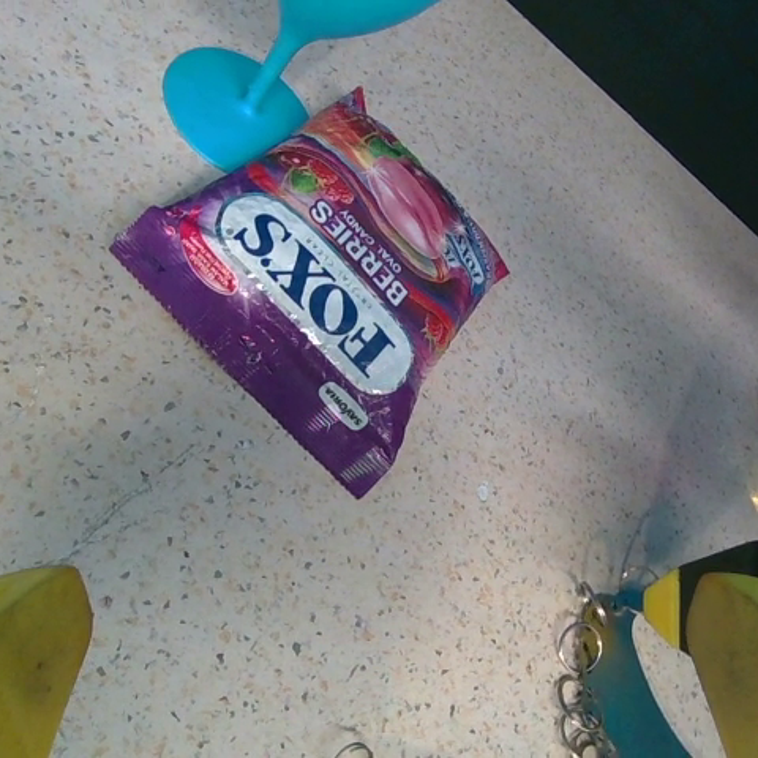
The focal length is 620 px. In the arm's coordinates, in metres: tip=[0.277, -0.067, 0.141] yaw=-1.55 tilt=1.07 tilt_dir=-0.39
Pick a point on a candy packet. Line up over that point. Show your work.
Candy packet: at (324, 269)
Going straight down, the gripper lands at: (140, 641)
Gap right in the picture ≈ 0.038 m
Gap up in the picture ≈ 0.138 m
Picture right, in the arm's axes = (cos(yaw), sin(yaw)) = (cos(-1.55), sin(-1.55)) = (0.021, -1.000)
Picture up, in the arm's axes = (-sin(yaw), cos(yaw)) = (1.000, 0.021)
Move = gap right · picture right + gap up · picture up = 0.038 · (0.021, -1.000) + 0.138 · (1.000, 0.021) = (0.139, -0.035) m
Goal = tip + move = (0.277, -0.067) + (0.139, -0.035) = (0.416, -0.102) m
Length of the move = √(0.139² + (-0.035)²) = 0.143 m
Lined up to begin with (within 0.02 m)? 0.143 ≥ 0.02, so no
